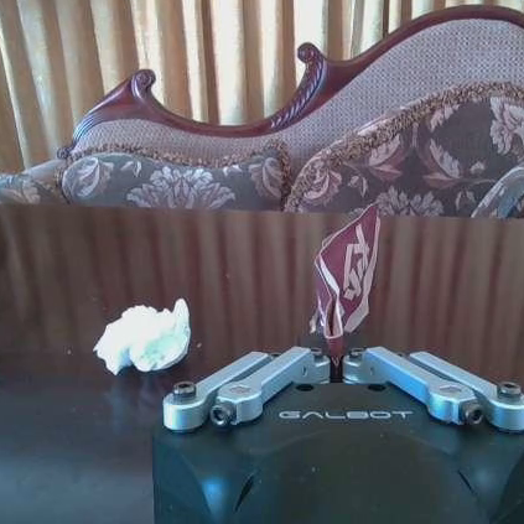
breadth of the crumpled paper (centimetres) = 4.7
